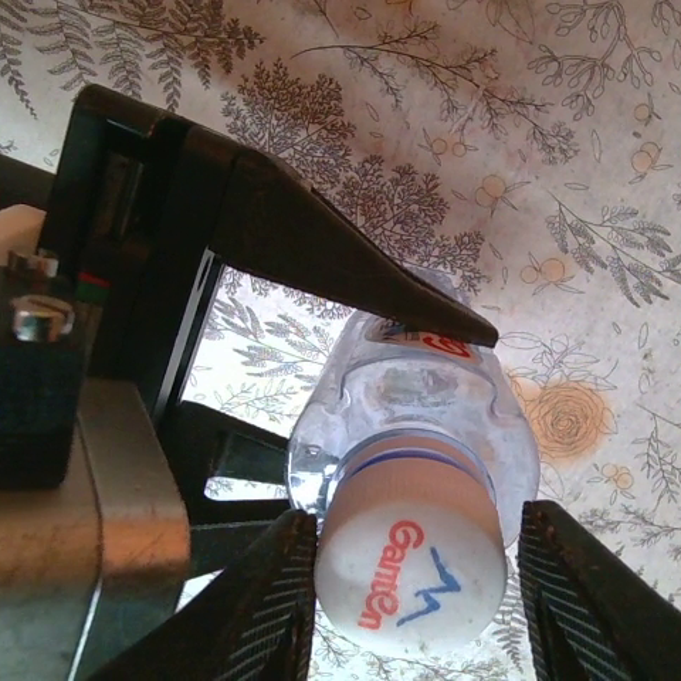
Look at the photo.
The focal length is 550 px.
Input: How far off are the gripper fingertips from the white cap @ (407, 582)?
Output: 1 cm.
